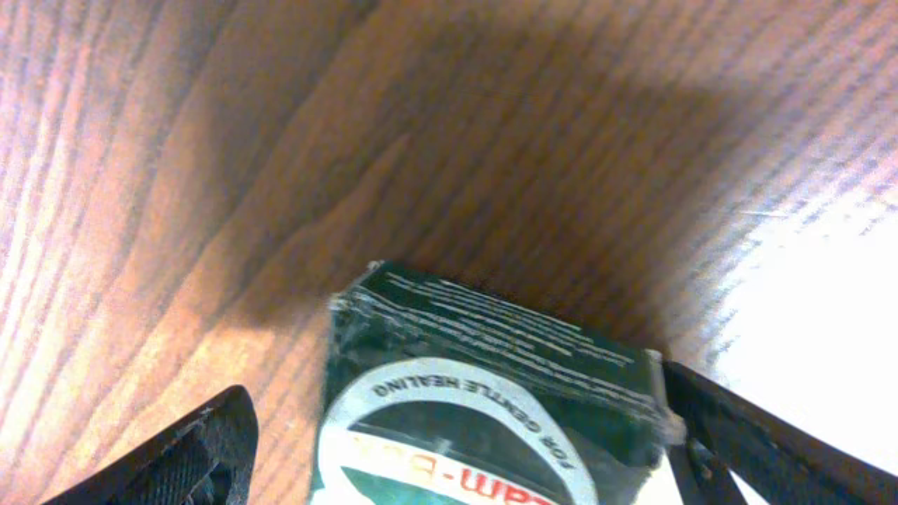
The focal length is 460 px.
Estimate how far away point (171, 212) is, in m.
0.12
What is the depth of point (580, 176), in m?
0.09
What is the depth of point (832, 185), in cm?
7.7
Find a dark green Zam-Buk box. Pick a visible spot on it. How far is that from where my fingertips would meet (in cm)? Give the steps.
Where the fingertips would meet: at (444, 417), depth ≈ 9.5 cm
Dark green Zam-Buk box: at (494, 407), depth ≈ 8.0 cm
Ahead = object depth - fingertip depth = 8.0 - 9.5 = -1.5 cm
Right of the fingertips ≈ 0.9 cm
Down from the fingertips ≈ -0.7 cm
Distance = √(ahead² + right² + down²) = √((-1.5)² + 0.9² + (-0.7)²) = 1.9 cm
